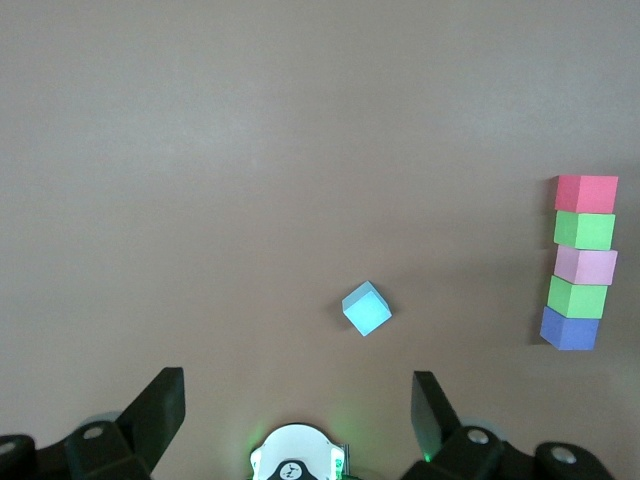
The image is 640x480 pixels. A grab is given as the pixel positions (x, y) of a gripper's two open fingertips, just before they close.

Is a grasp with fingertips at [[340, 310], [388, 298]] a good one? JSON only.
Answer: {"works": true}

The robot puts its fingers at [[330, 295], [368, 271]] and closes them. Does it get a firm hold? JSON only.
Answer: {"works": false, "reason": "misses"}

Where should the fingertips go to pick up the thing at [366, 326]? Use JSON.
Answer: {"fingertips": [[347, 321], [384, 293]]}

